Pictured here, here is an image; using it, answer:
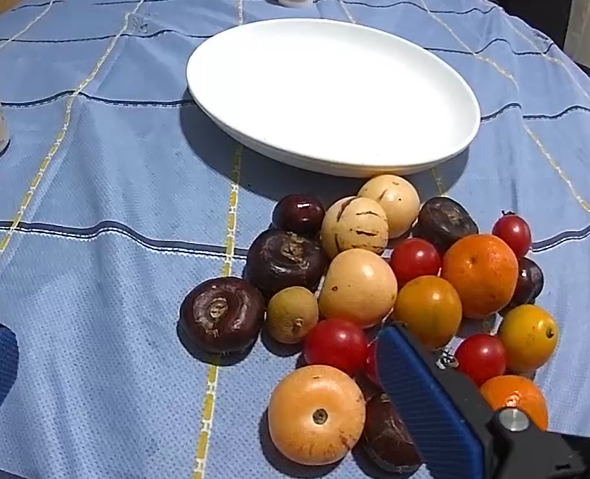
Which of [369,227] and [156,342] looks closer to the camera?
[156,342]

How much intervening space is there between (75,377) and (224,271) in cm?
10.4

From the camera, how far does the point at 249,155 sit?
0.325 metres

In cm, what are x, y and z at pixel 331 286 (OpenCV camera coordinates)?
(1.9, 2.3, 21.8)

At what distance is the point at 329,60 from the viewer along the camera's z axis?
429 mm

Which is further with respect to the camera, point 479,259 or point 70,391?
point 479,259

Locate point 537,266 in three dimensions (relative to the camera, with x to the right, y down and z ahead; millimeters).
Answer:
(154, 19, 245)

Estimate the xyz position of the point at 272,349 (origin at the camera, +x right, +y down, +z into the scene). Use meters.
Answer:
(-0.010, 0.056, 0.221)

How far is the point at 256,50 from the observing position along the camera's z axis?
0.409 metres

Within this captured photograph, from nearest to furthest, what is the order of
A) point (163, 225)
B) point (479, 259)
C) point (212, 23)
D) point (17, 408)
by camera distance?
point (17, 408) < point (479, 259) < point (163, 225) < point (212, 23)

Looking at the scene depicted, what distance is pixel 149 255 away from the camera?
9.81 inches

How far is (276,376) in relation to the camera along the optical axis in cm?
21.1

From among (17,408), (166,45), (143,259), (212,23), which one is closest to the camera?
(17,408)

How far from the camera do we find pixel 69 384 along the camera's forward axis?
187 millimetres

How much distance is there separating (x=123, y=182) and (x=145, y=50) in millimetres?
237

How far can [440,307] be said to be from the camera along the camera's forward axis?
8.33 inches

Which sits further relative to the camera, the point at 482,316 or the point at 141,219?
the point at 141,219

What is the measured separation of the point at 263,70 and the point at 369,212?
0.224 metres

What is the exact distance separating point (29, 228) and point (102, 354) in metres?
0.116

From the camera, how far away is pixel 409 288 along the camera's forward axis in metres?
0.220

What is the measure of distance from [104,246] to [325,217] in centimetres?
13.2

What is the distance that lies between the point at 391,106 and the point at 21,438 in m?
0.374

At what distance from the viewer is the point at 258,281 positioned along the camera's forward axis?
0.232 meters
